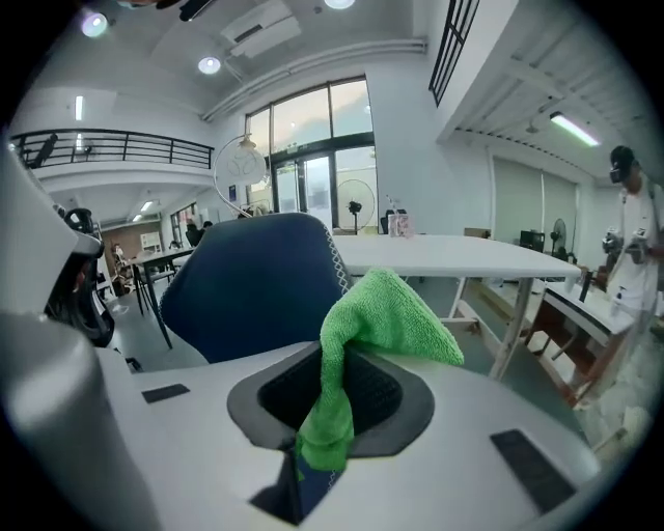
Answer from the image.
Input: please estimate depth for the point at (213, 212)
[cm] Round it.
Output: It's about 389 cm away.
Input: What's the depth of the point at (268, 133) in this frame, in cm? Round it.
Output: The depth is 333 cm.
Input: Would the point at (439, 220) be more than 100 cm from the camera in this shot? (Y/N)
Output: Y
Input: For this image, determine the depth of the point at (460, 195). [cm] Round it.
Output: Depth: 235 cm.
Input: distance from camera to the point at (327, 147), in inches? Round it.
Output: Estimated at 121 in.
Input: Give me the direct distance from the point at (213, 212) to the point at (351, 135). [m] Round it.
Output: Around 4.28 m, point to point.
